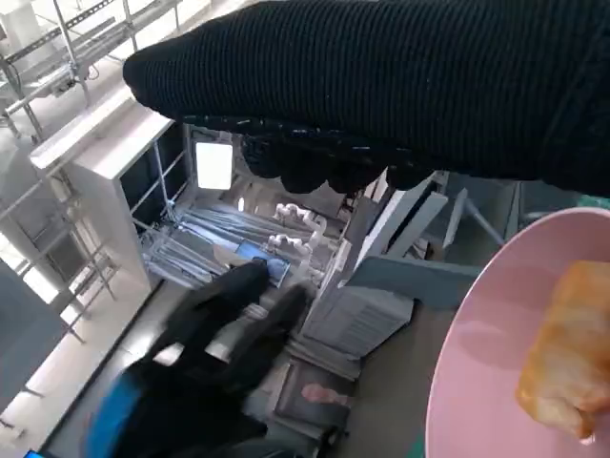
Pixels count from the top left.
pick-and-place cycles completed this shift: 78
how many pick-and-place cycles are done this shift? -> 78 pick-and-place cycles have been completed this shift.
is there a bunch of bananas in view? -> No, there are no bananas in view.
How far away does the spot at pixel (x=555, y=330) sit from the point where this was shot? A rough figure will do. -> about 9 inches
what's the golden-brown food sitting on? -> a pink plate
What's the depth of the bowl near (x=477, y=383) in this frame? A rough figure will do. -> about 10 inches
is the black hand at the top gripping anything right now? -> No, it doesn't appear to be gripping anything.
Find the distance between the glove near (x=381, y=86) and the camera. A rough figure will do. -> about 3 inches
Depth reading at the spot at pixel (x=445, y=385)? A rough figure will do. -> about 10 inches
